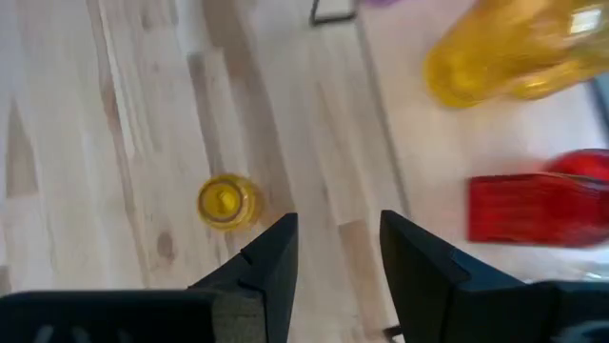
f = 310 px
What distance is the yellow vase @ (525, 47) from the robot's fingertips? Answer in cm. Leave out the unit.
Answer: 16.9
